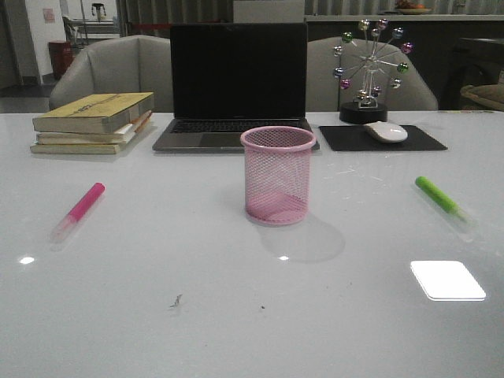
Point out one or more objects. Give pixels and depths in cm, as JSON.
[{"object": "green highlighter pen", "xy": [424, 184], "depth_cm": 53.5}, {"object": "pink highlighter pen", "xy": [84, 205], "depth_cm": 48.9}, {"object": "pink mesh pen holder", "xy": [277, 158], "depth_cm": 42.7}, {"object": "ferris wheel desk toy", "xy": [373, 45], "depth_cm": 85.0}, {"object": "beige cushion at right", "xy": [474, 98], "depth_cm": 164.3}, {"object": "middle white book", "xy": [123, 134], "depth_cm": 70.3}]
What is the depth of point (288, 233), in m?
0.452
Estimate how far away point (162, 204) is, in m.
0.523
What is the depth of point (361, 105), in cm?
87.4
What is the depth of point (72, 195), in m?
0.551
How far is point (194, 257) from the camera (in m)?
0.411
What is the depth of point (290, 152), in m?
0.421
